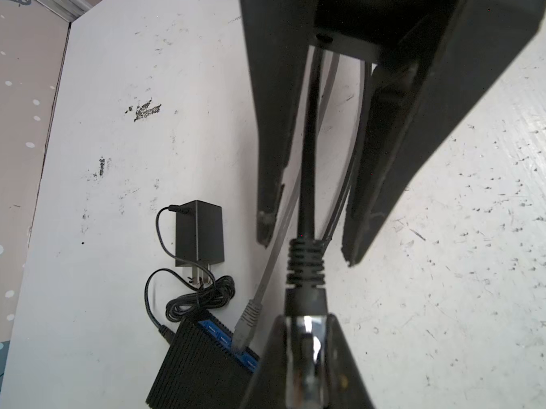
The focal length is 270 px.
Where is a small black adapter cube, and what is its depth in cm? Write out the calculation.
Pixel: (199, 246)
Edges: (175, 233), (222, 233)
Span in the image = 222 - 175 = 47 px
True span ≈ 3.9 cm
Distance from the camera = focal length × true span / span in the image = 270 × 3.9 / 47 = 22.4 cm
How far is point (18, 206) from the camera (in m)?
0.418
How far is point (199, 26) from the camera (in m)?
0.359
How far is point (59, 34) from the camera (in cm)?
54.6
